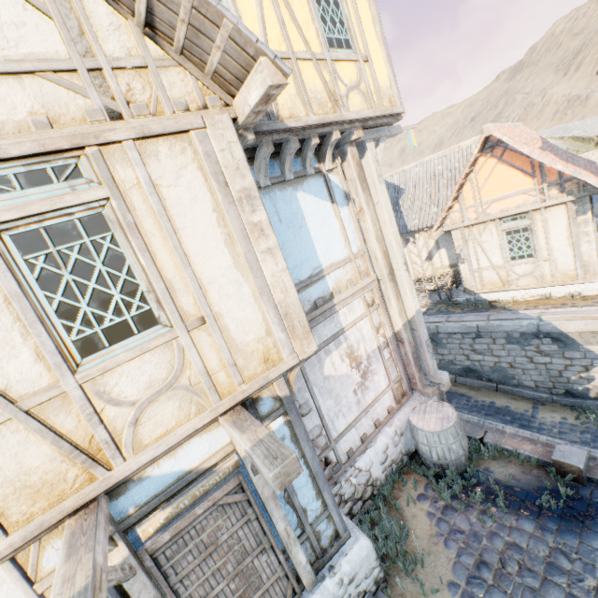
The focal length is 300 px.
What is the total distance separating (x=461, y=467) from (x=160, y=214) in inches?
270

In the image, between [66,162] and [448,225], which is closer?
[66,162]

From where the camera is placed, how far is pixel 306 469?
418cm

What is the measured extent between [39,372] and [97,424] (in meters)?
0.66

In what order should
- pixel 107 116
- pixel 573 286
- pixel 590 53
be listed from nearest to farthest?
1. pixel 107 116
2. pixel 573 286
3. pixel 590 53

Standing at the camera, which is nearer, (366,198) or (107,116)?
(107,116)

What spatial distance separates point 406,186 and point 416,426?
538 inches

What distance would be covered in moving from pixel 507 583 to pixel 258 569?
3.52 metres

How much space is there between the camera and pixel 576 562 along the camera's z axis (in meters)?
4.14

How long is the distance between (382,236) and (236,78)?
4.46 m

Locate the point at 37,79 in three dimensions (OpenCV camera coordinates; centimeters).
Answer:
(-231, -194, 265)

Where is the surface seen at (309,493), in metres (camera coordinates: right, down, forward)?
(0.15, 2.74, 4.21)

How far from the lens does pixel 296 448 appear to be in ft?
13.4

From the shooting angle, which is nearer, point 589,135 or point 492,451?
point 492,451

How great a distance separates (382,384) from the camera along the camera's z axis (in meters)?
6.56

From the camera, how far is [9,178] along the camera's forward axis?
2.40m

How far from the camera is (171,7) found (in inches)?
110

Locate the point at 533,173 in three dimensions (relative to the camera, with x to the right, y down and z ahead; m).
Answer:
(7.62, -4.09, 9.73)

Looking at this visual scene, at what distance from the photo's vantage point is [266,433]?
8.95ft

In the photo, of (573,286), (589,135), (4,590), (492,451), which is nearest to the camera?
(4,590)

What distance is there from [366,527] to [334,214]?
586 cm

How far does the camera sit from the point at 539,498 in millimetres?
5039

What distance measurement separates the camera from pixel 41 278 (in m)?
2.51
